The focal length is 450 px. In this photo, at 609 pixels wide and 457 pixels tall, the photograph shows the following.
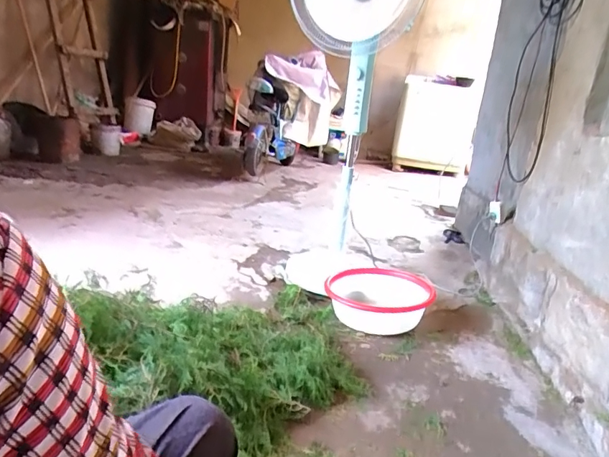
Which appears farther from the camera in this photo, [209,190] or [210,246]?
[209,190]

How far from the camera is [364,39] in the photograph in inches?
62.22

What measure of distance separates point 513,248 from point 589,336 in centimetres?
64.2

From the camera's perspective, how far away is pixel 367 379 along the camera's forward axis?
1.18 meters

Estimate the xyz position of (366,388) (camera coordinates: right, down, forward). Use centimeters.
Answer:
(15.7, 40.4, 113.8)

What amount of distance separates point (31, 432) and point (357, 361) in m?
1.16

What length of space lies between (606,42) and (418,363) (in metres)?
1.22

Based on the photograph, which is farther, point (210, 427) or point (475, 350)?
point (475, 350)

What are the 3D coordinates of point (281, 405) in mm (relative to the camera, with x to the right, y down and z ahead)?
(-52, 391, 995)

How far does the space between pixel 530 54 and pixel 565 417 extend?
1.81m

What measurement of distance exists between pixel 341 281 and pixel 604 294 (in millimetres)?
786

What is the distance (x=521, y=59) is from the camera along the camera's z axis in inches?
92.95

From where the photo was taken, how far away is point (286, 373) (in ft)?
3.56

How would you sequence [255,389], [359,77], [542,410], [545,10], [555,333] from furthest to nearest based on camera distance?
1. [545,10]
2. [359,77]
3. [555,333]
4. [542,410]
5. [255,389]

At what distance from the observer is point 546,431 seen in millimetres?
1064

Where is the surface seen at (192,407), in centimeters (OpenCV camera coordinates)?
(-11.7, 18.8, 47.3)

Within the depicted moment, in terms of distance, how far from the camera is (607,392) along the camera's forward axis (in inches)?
41.85

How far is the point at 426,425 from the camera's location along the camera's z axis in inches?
40.82

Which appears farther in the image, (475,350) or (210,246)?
(210,246)

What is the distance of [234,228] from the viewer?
7.151 feet

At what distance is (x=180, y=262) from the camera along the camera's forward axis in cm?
177.1

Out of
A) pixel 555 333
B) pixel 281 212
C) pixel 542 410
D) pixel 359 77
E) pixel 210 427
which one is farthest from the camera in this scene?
pixel 281 212

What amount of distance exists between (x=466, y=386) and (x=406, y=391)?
0.560 ft
